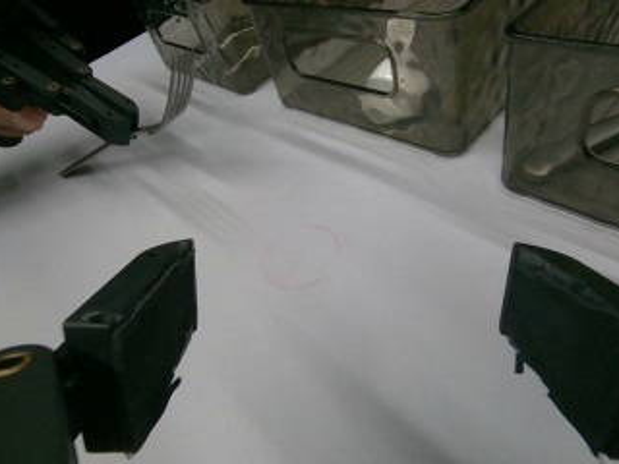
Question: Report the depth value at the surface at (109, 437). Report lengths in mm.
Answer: Roughly 66 millimeters.

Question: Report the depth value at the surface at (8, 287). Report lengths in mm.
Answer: Roughly 260 millimeters.

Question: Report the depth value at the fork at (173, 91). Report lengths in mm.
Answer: Roughly 378 millimeters.

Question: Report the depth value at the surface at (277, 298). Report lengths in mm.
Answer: Roughly 195 millimeters.

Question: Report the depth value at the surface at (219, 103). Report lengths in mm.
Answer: Roughly 347 millimeters.

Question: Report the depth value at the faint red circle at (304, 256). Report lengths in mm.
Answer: Roughly 208 millimeters.

